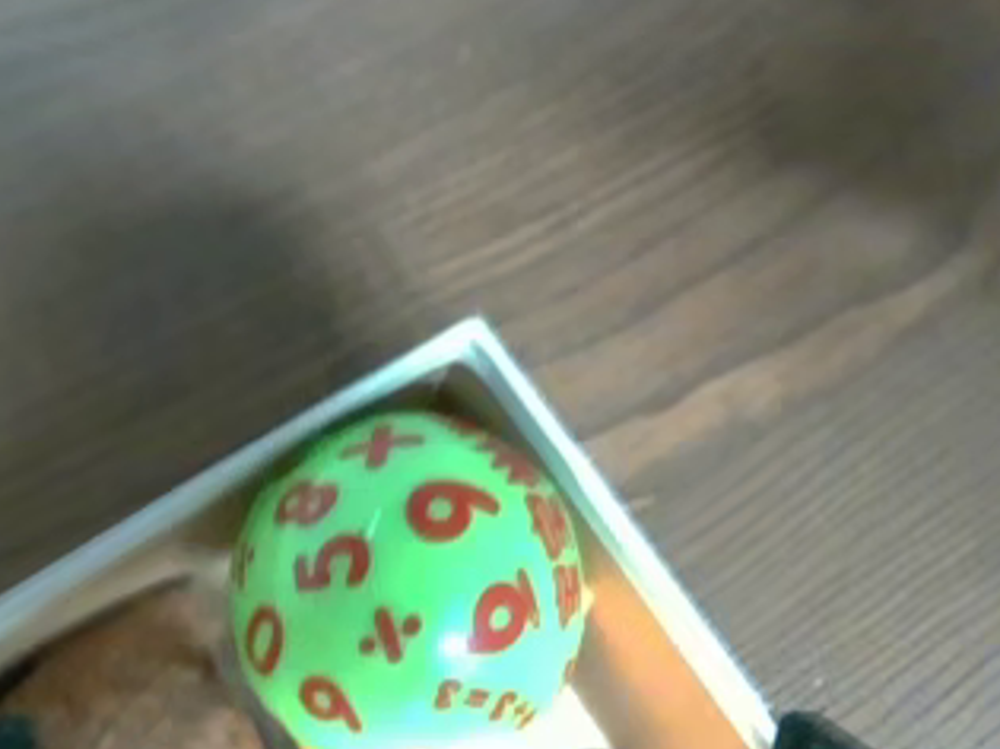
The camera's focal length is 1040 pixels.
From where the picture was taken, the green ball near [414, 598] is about 6 in away.
